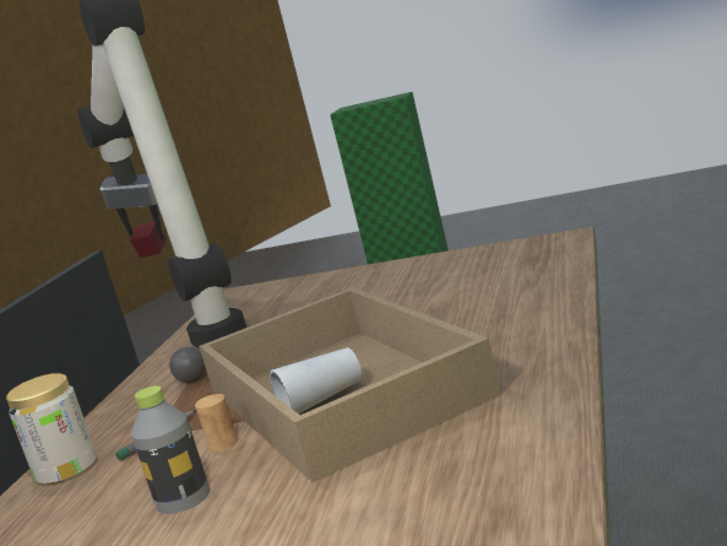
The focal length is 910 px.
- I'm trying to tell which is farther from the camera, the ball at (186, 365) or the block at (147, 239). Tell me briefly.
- It's the block.
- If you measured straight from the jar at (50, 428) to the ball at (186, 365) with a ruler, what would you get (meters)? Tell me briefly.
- Just about 0.27 meters.
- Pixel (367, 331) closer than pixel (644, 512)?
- Yes.
